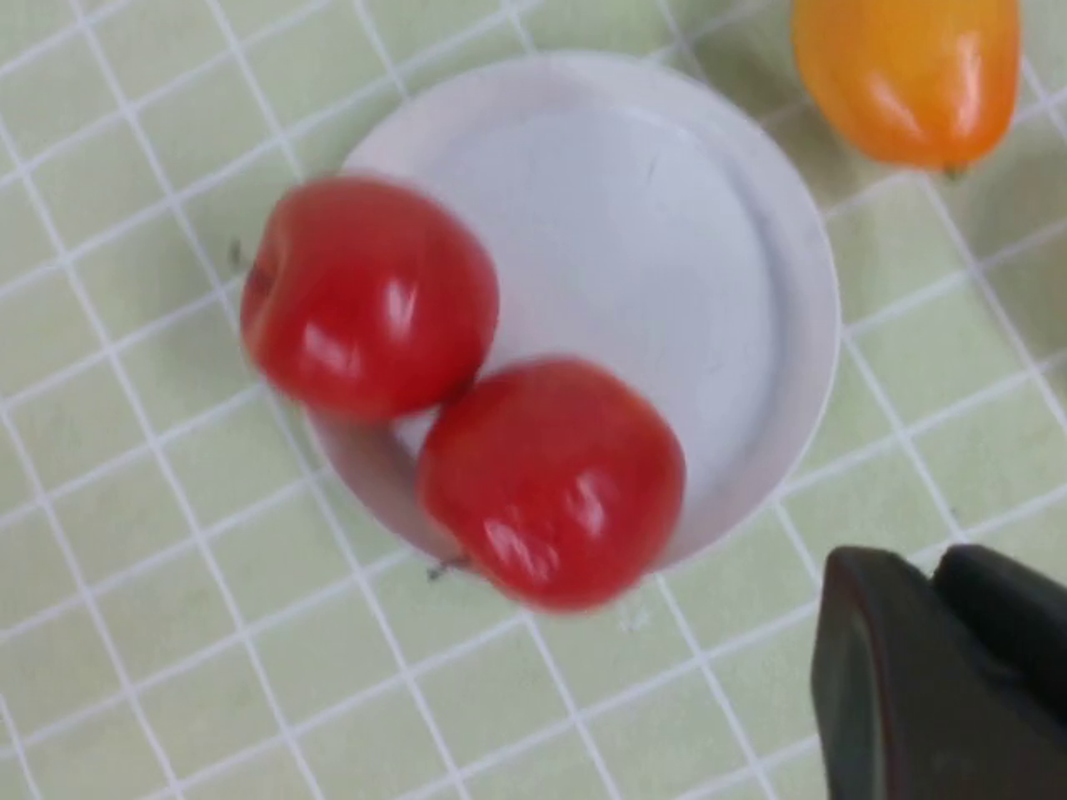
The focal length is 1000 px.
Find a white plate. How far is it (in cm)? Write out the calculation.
Pixel: (654, 234)
Opposite edges: (482, 71), (795, 462)
Span in pixels = √((795 - 482)² + (462 - 71)²) = 501 px
Actual span ≈ 17.4 cm
Distance = focal length × actual span / span in pixels = 1000 × 17.4 / 501 = 34.7 cm
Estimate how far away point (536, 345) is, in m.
0.36
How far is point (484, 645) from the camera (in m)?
0.36
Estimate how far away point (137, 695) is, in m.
0.38
